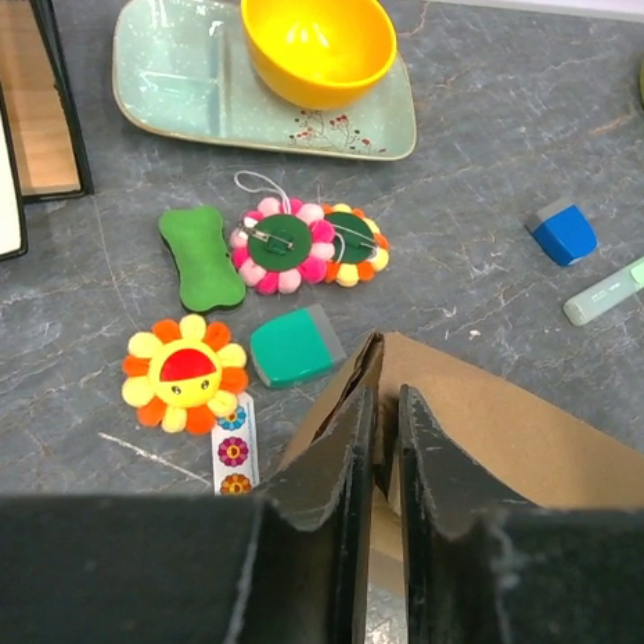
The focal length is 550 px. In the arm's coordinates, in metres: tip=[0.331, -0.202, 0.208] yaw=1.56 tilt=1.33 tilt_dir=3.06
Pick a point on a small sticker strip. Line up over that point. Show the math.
Small sticker strip: pixel (236, 450)
Spot straight below the gripper: (384, 403)
Gap right in the image ≈ -0.033 m
Gap up in the image ≈ 0.028 m (as if seen from straight overhead; perspective puts the point's pixel below the landing spot)
Image right, in the arm's axes = (cos(yaw), sin(yaw)) = (cos(1.56), sin(1.56)) = (0.011, 1.000)
Image up, in the arm's axes = (-sin(yaw), cos(yaw)) = (-1.000, 0.011)
Move = gap right × image right + gap up × image up = -0.033 × (0.011, 1.000) + 0.028 × (-1.000, 0.011) = (-0.028, -0.033) m
Target = tip + move = (0.331, -0.202) + (-0.028, -0.033) = (0.303, -0.235) m
Length of the move = √((-0.028)² + (-0.033)²) = 0.043 m
Lined up to begin with (within 0.02 m)? 0.043 ≥ 0.02, so no
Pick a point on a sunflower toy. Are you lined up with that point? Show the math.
Sunflower toy: pixel (183, 367)
Spot straight below the gripper: (384, 403)
Gap right in the image ≈ -0.068 m
Gap up in the image ≈ 0.067 m
Image right, in the arm's axes = (cos(yaw), sin(yaw)) = (cos(1.56), sin(1.56)) = (0.011, 1.000)
Image up, in the arm's axes = (-sin(yaw), cos(yaw)) = (-1.000, 0.011)
Move = gap right × image right + gap up × image up = -0.068 × (0.011, 1.000) + 0.067 × (-1.000, 0.011) = (-0.068, -0.067) m
Target = tip + move = (0.331, -0.202) + (-0.068, -0.067) = (0.263, -0.269) m
Length of the move = √((-0.068)² + (-0.067)²) = 0.095 m
Lined up (within 0.02 m)? 0.095 ≥ 0.02, so no
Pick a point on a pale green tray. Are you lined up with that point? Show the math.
Pale green tray: pixel (186, 82)
Spot straight below the gripper: (384, 403)
Gap right in the image ≈ -0.101 m
Gap up in the image ≈ 0.288 m
Image right, in the arm's axes = (cos(yaw), sin(yaw)) = (cos(1.56), sin(1.56)) = (0.011, 1.000)
Image up, in the arm's axes = (-sin(yaw), cos(yaw)) = (-1.000, 0.011)
Move = gap right × image right + gap up × image up = -0.101 × (0.011, 1.000) + 0.288 × (-1.000, 0.011) = (-0.289, -0.098) m
Target = tip + move = (0.331, -0.202) + (-0.289, -0.098) = (0.042, -0.300) m
Length of the move = √((-0.289)² + (-0.098)²) = 0.305 m
Lined up (within 0.02 m)? 0.305 ≥ 0.02, so no
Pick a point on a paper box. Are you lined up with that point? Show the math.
Paper box: pixel (556, 460)
Spot straight below the gripper: (384, 403)
Gap right in the image ≈ 0.061 m
Gap up in the image ≈ -0.009 m
Image right, in the arm's axes = (cos(yaw), sin(yaw)) = (cos(1.56), sin(1.56)) = (0.011, 1.000)
Image up, in the arm's axes = (-sin(yaw), cos(yaw)) = (-1.000, 0.011)
Move = gap right × image right + gap up × image up = 0.061 × (0.011, 1.000) + (-0.009) × (-1.000, 0.011) = (0.010, 0.061) m
Target = tip + move = (0.331, -0.202) + (0.010, 0.061) = (0.341, -0.141) m
Length of the move = √(0.010² + 0.061²) = 0.062 m
Lined up (within 0.02 m)? 0.062 ≥ 0.02, so no
